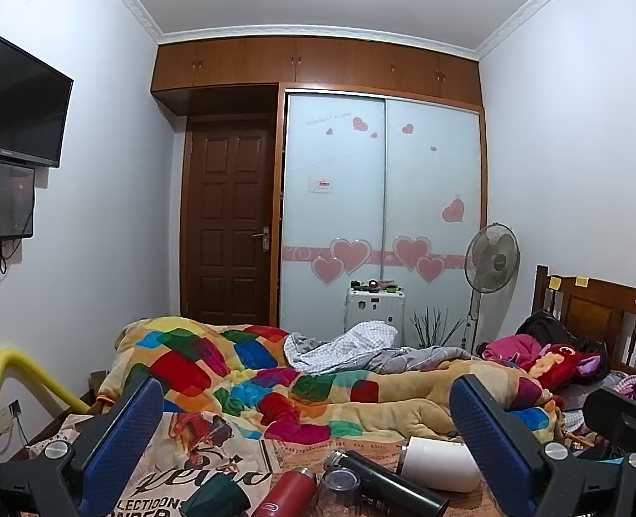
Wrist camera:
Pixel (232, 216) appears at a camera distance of 283.0 cm.
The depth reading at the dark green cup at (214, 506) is 34.6 cm.
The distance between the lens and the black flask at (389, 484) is 39.3 cm.
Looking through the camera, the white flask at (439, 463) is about 41.9 cm away.
